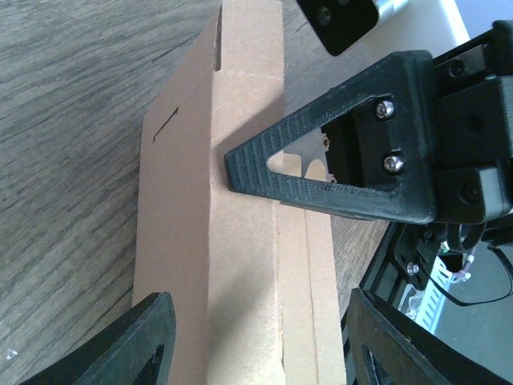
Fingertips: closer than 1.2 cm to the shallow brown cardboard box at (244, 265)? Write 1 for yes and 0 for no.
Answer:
0
